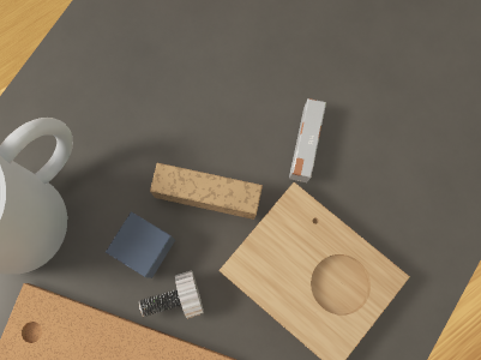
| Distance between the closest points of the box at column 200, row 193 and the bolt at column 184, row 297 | 0.044 m |
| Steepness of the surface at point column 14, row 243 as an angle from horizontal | 90° |
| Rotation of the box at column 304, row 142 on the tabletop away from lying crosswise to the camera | 77° |
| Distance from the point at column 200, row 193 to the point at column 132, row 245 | 0.055 m |
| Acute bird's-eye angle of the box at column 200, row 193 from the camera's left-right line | 12° |
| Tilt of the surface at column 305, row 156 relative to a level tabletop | 0° |
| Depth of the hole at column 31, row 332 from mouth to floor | 0.007 m |
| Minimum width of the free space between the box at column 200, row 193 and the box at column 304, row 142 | 0.023 m |
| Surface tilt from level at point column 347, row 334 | 0° |
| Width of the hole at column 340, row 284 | 0.039 m |
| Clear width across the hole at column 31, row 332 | 0.014 m |
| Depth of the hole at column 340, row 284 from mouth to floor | 0.008 m |
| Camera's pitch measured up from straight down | 12° |
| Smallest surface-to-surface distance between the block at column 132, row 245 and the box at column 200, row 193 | 0.018 m |
